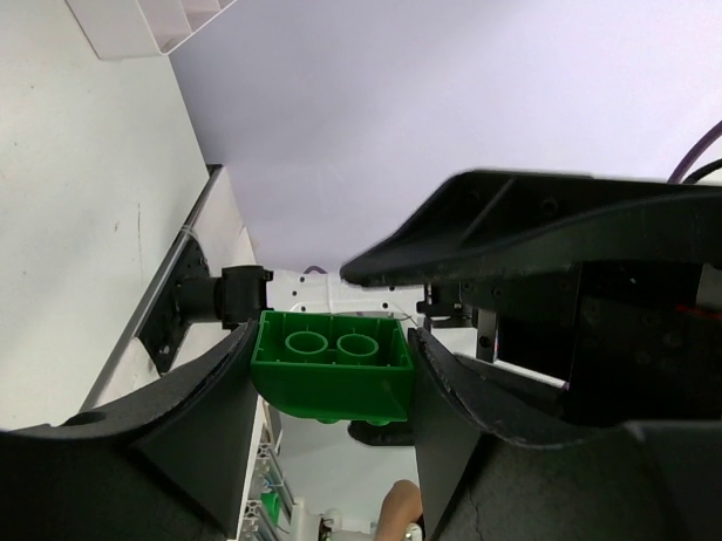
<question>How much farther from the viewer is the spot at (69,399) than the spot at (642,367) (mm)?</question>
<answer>About 245 mm</answer>
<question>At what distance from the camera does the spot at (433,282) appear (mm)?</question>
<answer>About 137 mm</answer>
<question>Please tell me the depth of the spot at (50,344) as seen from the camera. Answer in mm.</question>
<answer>About 395 mm</answer>
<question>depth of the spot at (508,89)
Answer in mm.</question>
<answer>About 698 mm</answer>
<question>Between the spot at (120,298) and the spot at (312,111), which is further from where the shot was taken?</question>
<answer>The spot at (312,111)</answer>
